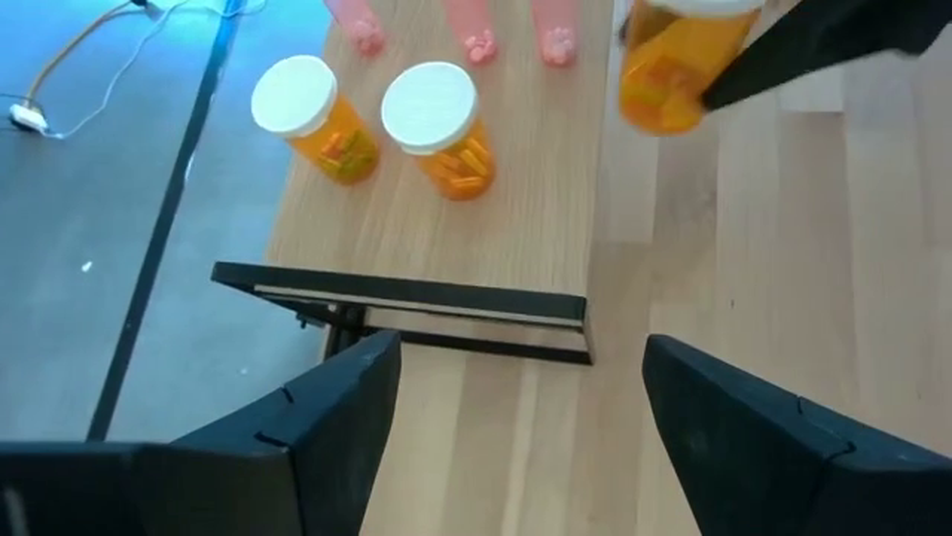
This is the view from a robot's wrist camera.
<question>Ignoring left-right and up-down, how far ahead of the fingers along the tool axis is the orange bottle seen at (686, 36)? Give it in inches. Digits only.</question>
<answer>3.4</answer>
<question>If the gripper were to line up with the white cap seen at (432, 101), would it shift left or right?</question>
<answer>left</answer>
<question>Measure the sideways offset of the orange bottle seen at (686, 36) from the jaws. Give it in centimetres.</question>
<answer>6.1 right</answer>
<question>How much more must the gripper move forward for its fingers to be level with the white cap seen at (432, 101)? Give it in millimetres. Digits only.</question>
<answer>147</answer>
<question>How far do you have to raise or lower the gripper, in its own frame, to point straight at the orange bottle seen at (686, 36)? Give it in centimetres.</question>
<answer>7.6 up</answer>
